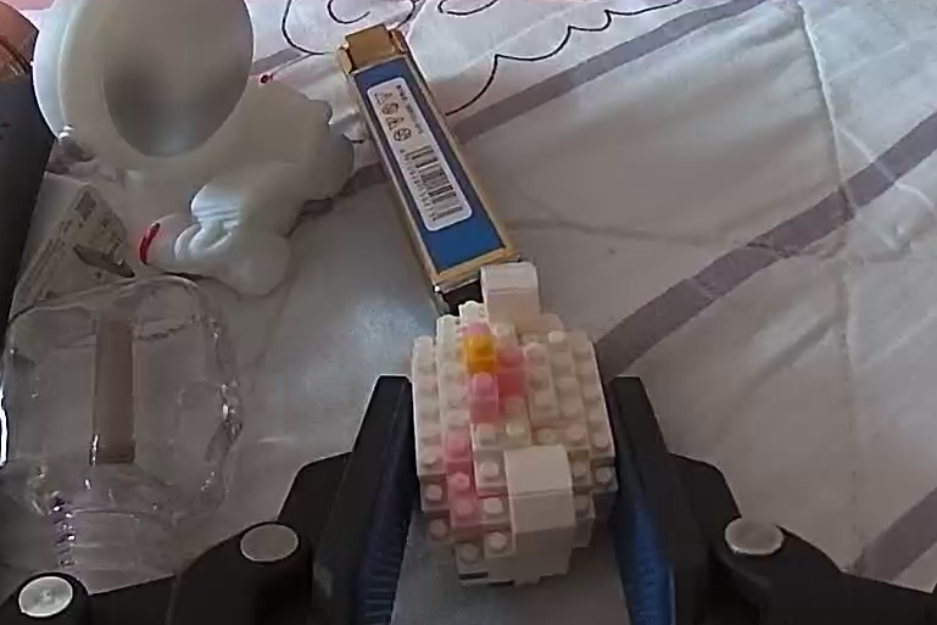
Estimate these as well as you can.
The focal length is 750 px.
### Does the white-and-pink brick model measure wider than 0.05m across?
nope

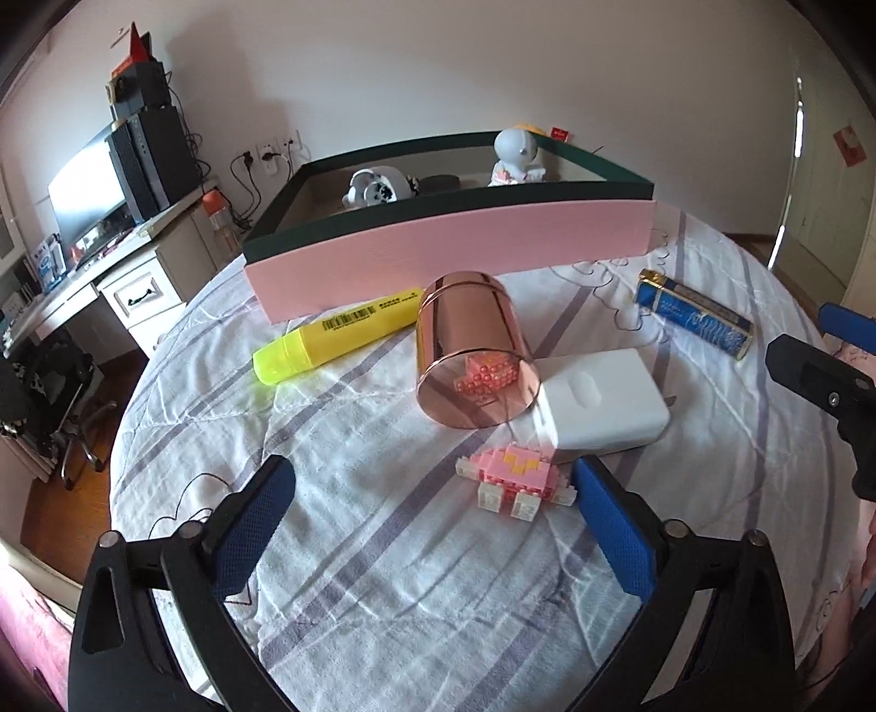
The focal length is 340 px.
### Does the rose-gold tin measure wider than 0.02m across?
yep

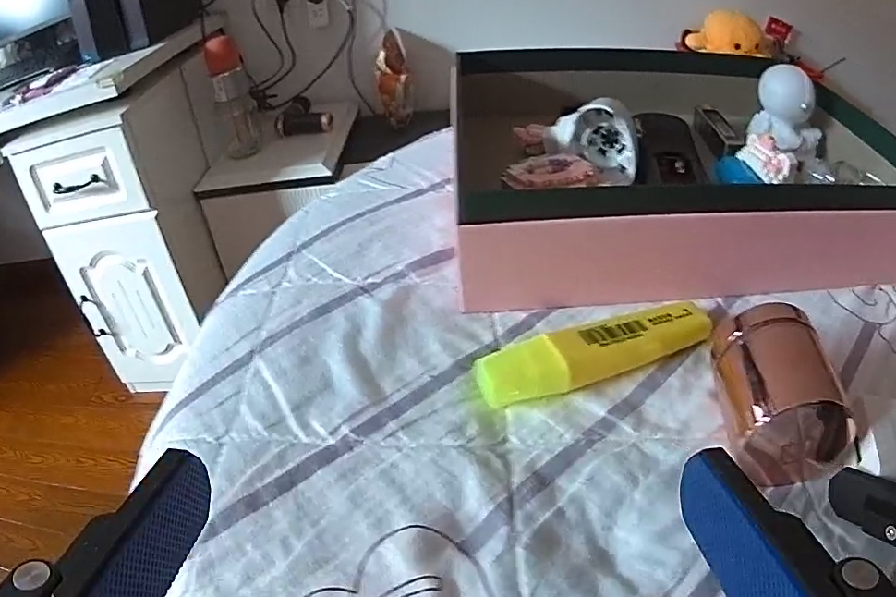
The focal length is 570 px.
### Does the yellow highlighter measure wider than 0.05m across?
nope

